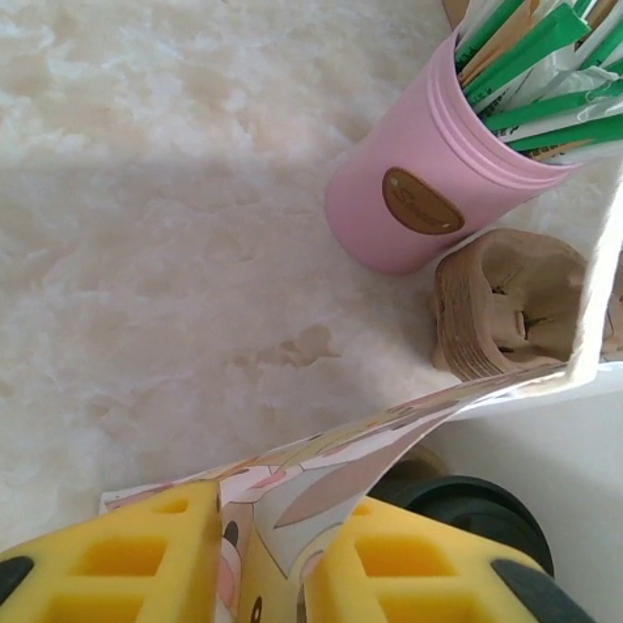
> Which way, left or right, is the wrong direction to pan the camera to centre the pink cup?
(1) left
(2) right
(1) left
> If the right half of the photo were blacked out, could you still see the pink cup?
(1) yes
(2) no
(2) no
